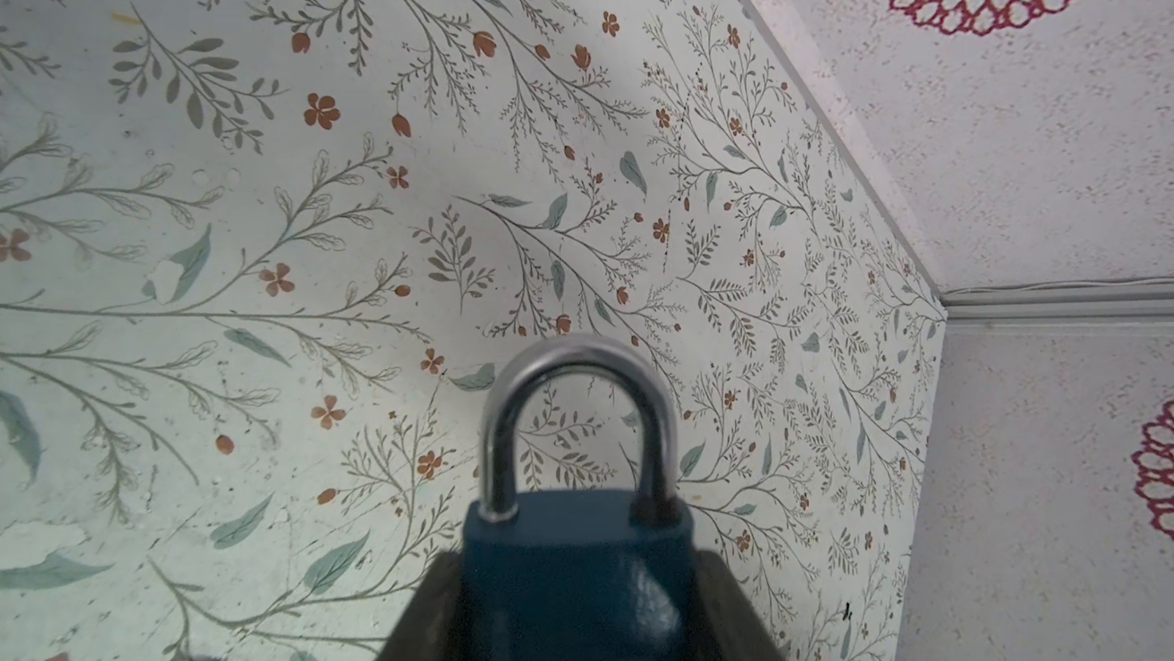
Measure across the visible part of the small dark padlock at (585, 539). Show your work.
Actual size ≈ 3.5 cm
Opposite edges: (465, 539), (691, 539)
Size in pixels = 691 − 465 = 226 px
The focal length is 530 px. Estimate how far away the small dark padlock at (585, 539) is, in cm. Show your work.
Distance = focal length × actual size ÷ size in pixels = 530 × 3.5 ÷ 226 = 8.2 cm
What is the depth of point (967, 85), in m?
0.515
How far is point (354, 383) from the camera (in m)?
0.263
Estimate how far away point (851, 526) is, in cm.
53.0
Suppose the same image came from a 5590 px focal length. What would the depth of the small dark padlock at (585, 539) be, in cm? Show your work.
Distance = focal length × actual size ÷ size in pixels = 5590 × 3.5 ÷ 226 = 86.6 cm
